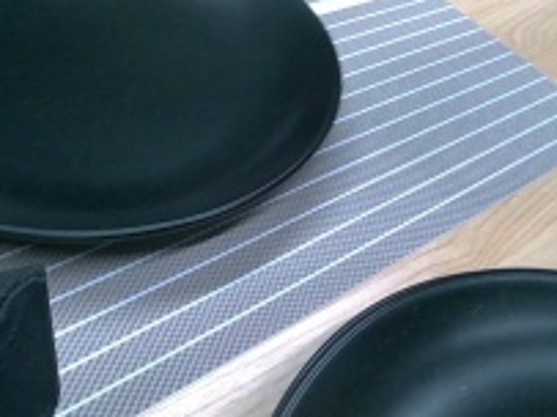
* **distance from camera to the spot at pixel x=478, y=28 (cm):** 37
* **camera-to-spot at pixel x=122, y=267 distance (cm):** 21
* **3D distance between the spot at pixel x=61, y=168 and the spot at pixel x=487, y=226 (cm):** 18
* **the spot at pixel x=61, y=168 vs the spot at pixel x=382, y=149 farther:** spot at pixel x=382, y=149
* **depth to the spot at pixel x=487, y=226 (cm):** 26
